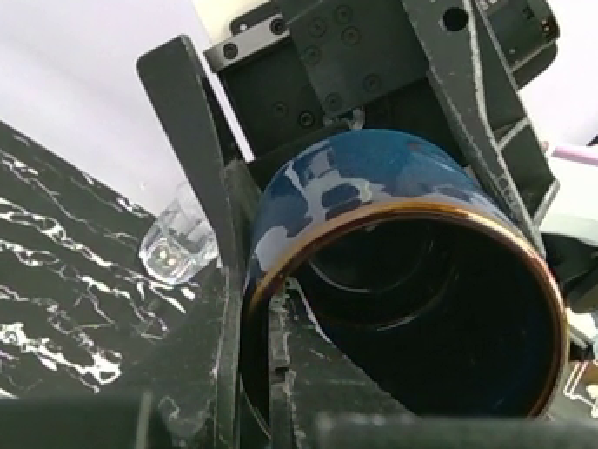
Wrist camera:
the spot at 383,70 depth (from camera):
21.4 centimeters
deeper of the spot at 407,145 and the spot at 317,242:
the spot at 407,145
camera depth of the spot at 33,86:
75.5 centimeters
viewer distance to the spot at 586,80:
76.7 centimeters
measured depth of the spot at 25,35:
72.3 centimeters
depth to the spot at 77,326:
61.2 centimeters
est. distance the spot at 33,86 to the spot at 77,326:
30.5 centimeters
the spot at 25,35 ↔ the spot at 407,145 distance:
67.5 centimeters
